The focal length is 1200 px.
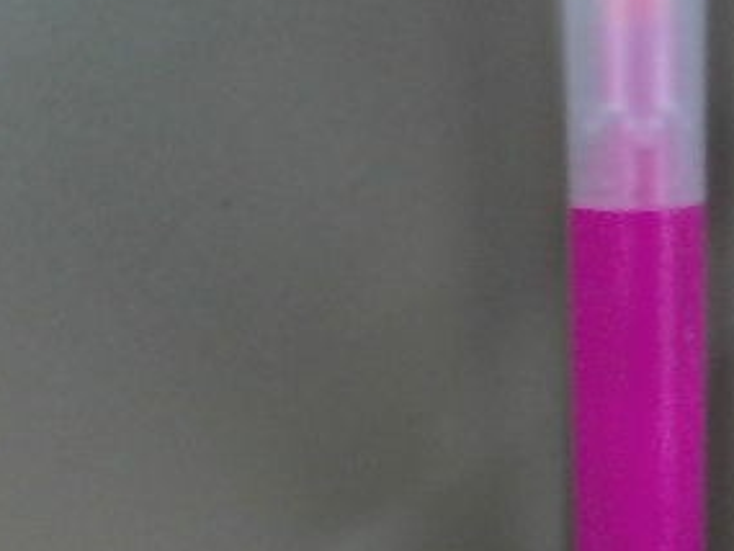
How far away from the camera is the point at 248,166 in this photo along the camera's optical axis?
14.7 cm

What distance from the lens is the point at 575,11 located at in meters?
0.130

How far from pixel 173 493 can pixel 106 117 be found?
0.152 feet

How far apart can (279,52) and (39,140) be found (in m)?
0.030

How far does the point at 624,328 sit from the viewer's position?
0.127 meters

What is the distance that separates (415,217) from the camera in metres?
0.144

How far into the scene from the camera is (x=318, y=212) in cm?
14.6

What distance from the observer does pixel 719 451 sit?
0.142 meters

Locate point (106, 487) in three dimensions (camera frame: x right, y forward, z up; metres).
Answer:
(-0.032, 0.155, -0.027)

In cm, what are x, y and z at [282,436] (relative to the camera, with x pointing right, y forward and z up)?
(-1.0, 15.1, -2.0)

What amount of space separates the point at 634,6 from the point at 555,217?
2.8cm

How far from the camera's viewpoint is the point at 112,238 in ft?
0.494

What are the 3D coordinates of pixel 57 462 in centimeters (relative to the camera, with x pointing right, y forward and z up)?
(-3.8, 15.6, -2.4)

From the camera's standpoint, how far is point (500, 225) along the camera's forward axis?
143 millimetres

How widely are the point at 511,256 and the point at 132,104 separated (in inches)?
1.87

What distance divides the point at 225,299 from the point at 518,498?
43 millimetres

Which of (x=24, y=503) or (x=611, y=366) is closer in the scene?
(x=611, y=366)

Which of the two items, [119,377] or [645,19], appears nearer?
[645,19]

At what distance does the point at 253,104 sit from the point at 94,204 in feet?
0.075

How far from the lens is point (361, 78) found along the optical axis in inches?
5.63

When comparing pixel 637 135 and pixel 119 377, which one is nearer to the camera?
pixel 637 135
